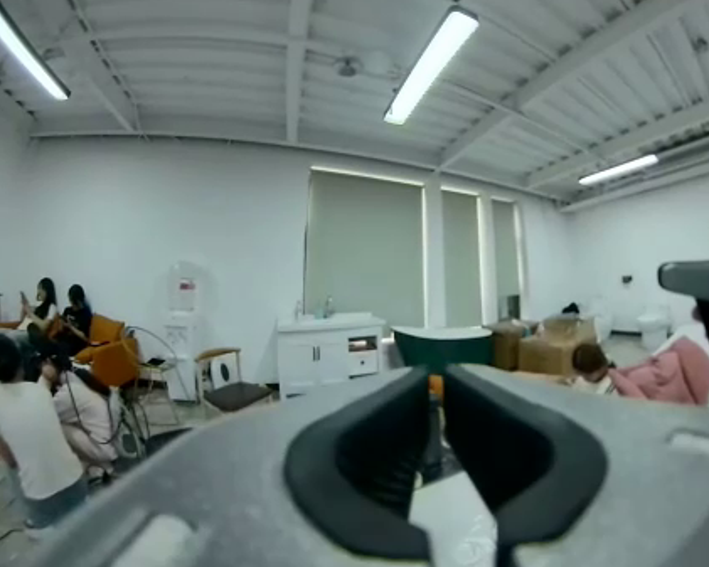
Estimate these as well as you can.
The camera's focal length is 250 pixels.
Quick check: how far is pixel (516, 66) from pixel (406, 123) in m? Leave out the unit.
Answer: 1.3
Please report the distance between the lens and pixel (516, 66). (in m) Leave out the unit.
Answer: 1.3
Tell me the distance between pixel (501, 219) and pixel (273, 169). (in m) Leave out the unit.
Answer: 3.4
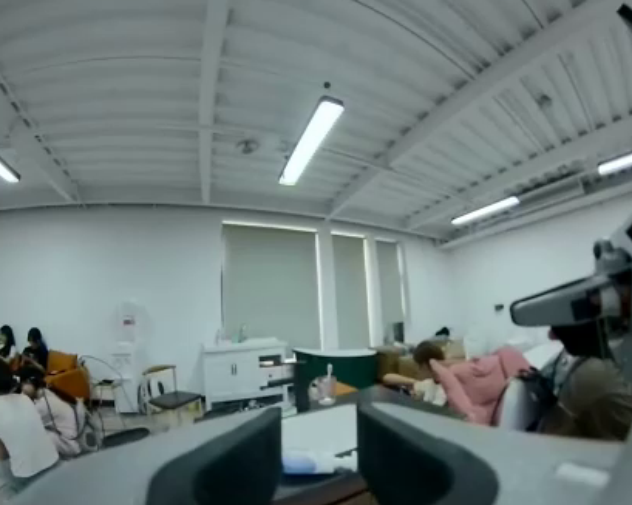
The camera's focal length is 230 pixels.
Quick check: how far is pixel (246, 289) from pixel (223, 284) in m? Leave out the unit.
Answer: 0.3
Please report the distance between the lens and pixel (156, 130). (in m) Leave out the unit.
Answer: 1.9
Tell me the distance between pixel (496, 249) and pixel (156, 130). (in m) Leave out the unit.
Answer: 5.7
